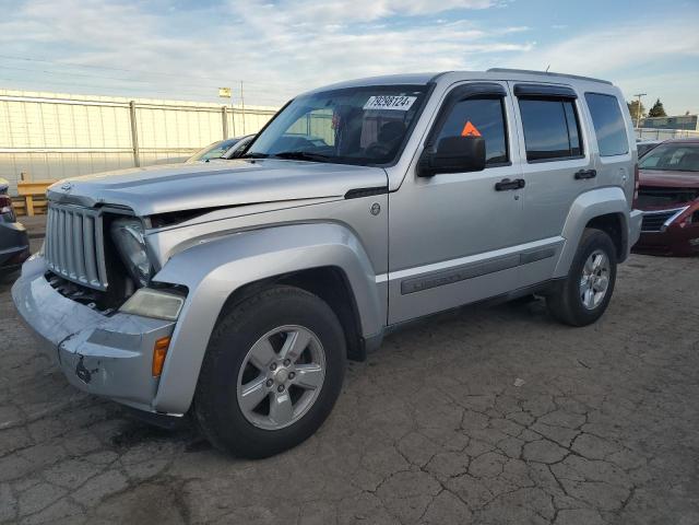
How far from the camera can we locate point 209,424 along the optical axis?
2.57m

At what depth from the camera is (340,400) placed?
11.4ft

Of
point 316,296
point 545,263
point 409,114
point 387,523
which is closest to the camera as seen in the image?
point 387,523

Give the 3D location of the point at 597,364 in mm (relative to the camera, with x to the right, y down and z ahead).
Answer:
(1799, 739, 4082)

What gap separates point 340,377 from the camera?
2.98m

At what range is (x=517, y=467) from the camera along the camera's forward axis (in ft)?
9.11

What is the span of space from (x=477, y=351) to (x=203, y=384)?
2.44m

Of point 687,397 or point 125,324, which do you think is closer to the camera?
point 125,324

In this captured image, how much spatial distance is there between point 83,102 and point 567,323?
13628 mm

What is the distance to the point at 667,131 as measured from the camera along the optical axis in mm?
29406

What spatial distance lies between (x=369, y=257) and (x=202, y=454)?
4.37 feet

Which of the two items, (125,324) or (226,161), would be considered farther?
(226,161)

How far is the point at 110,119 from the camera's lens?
14.7 meters

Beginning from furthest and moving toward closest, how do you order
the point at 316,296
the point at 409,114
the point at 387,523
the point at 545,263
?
the point at 545,263
the point at 409,114
the point at 316,296
the point at 387,523

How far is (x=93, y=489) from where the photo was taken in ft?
8.41

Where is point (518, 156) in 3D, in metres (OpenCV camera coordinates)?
(1.17, -0.73, 3.92)

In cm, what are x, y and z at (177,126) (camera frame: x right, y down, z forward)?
(-507, -401, 1662)

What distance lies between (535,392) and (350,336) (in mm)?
1366

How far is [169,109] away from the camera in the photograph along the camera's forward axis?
1623 centimetres

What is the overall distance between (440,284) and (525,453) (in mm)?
1080

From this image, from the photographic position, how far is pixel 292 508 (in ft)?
8.05

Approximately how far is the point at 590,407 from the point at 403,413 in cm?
115

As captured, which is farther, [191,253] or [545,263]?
[545,263]
